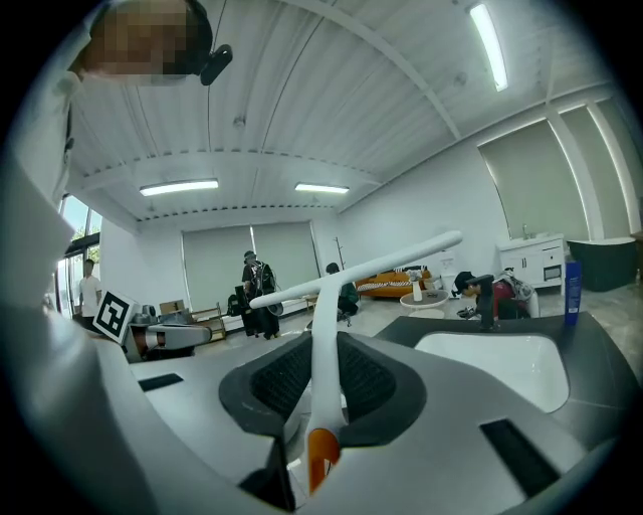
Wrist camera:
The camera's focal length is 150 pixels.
- Give me the range from the camera to the point at (398, 340). (in m) Number only.
= 0.52
- Tell me the distance from the viewpoint to the point at (320, 241). (in m) Number only.
= 4.63
- Would you say the point at (270, 261) or the point at (246, 307) is farther from the camera?
= point at (270, 261)
- Need depth of the point at (431, 150) from the camera. (in m) Number only.
= 2.20
- Which one is more distant from the lens: the point at (236, 159) or the point at (247, 241)?
= point at (247, 241)
- What distance separates the point at (236, 159) from the point at (270, 261)? (in m) Number only.
= 2.63
- For the log: distance between the point at (398, 340) and the point at (320, 241)? (in m) Number only.
= 4.21
